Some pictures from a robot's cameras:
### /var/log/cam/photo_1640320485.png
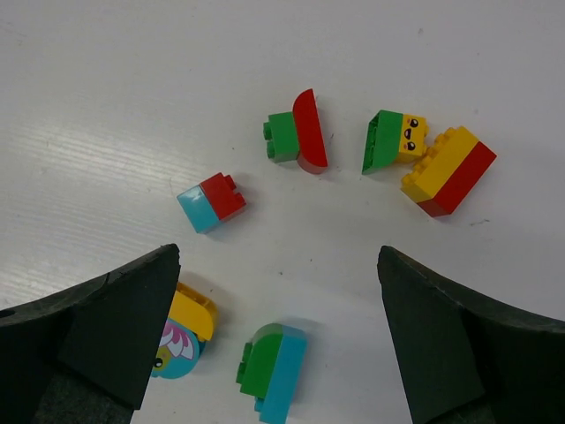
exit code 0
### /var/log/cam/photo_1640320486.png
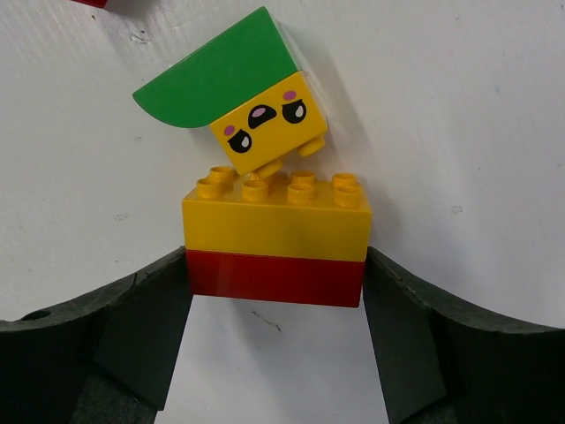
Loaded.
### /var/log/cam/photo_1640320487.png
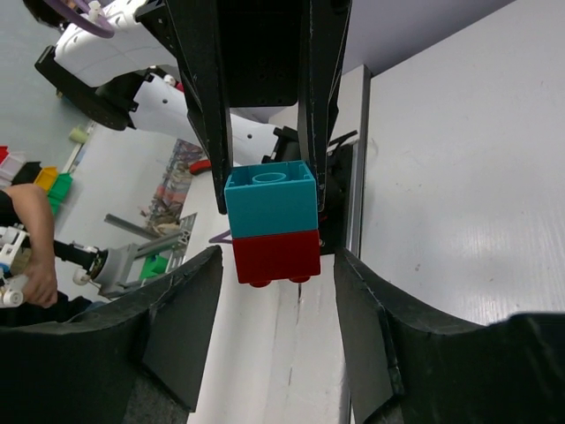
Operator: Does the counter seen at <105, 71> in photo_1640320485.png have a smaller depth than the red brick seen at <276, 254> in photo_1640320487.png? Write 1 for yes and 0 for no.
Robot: 0
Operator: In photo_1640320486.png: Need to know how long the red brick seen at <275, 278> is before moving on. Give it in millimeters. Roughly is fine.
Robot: 63 millimeters
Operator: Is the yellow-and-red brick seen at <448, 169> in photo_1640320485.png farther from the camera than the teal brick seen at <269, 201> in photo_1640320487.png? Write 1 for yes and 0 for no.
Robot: 1
